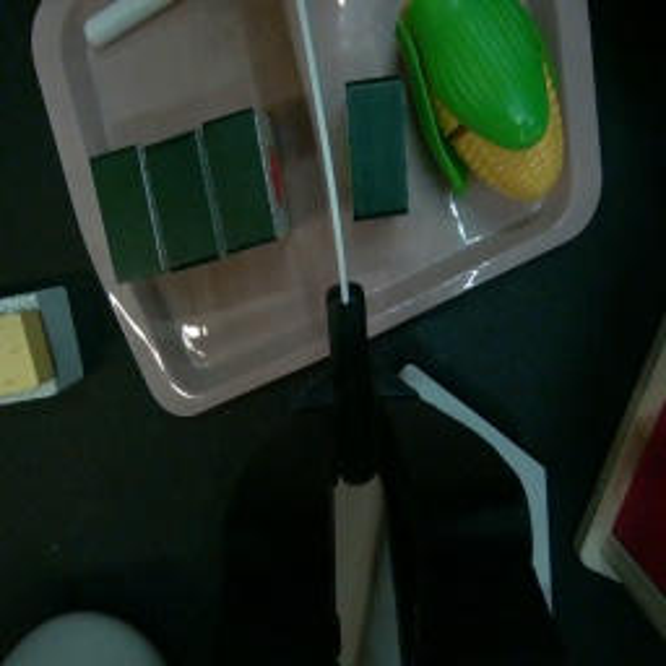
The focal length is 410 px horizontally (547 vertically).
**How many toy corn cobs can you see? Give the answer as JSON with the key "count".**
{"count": 1}

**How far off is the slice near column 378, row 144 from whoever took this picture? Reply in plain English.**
The distance between the lens and the slice near column 378, row 144 is 15.0 centimeters.

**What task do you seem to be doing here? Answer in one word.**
Cutting

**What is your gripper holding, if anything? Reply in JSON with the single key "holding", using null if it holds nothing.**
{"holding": "knife"}

